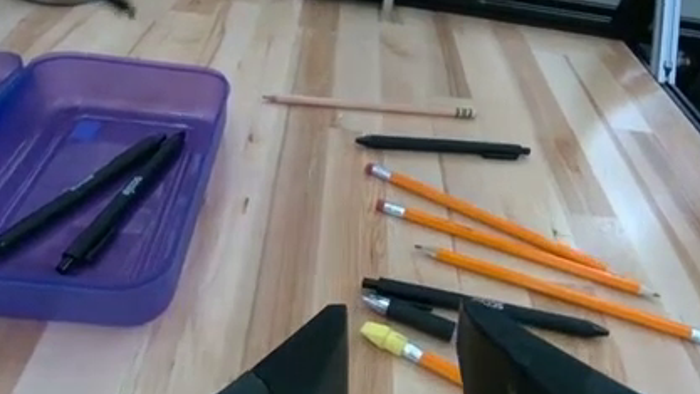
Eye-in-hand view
Measured from the camera, the point at [314, 99] is 18.3 inches away.
The depth offset of the point at [650, 260] relative to the point at [281, 354] is 11.4 inches.
Measured in 3D, the distance from the point at [536, 17] to the point at [650, 260] is 16.3 inches.
The distance of the point at [281, 354] from the point at [314, 99] is about 15.8 inches.
